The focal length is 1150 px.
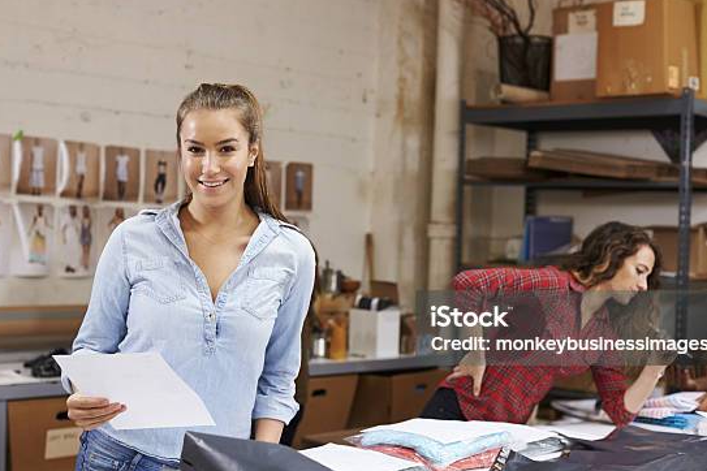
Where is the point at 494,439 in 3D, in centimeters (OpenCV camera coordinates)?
(30, 43, 244)

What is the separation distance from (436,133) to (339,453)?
343 cm

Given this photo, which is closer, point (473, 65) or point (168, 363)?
point (168, 363)

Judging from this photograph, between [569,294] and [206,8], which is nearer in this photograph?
[569,294]

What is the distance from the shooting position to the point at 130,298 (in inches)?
90.9

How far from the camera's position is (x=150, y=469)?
90.3 inches

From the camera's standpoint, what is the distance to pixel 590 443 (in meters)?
2.50

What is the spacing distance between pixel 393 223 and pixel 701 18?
70.5 inches

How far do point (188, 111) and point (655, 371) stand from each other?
1.59 metres

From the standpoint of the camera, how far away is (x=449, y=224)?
561 cm

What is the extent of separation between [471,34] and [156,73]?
176 cm

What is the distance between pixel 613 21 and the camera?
15.3ft

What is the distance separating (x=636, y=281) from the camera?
3.24m

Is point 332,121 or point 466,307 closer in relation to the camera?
point 466,307

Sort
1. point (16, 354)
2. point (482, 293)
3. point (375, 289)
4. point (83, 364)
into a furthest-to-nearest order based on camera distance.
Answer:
point (375, 289), point (16, 354), point (482, 293), point (83, 364)

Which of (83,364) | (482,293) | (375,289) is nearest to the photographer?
(83,364)

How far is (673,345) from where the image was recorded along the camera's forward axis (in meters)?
3.36

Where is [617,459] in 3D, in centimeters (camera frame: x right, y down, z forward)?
(53, 45, 230)

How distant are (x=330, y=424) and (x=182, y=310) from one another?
8.62ft

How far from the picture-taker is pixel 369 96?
5.75 meters

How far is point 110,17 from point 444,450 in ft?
9.58

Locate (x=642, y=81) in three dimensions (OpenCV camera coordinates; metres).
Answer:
(1.15, -0.61, 4.57)

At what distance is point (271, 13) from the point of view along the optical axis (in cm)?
527
